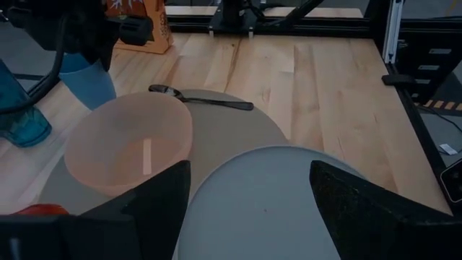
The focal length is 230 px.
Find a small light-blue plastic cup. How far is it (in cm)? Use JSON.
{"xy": [85, 78], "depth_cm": 38.6}
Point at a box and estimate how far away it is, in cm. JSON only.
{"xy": [156, 42], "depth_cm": 57.9}
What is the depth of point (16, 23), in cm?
28.7
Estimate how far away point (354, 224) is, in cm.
7.5
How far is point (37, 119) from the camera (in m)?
0.410
